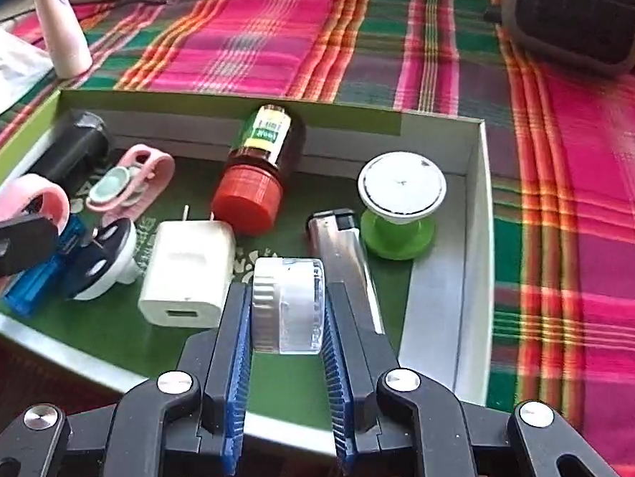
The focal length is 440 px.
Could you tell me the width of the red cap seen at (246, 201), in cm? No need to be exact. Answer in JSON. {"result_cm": 3}
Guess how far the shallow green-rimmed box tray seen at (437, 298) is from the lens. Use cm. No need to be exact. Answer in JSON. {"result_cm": 16}
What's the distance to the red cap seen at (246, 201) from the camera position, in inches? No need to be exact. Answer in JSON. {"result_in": 7}
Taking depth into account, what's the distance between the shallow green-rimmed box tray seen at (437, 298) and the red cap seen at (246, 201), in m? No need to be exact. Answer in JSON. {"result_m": 0.09}
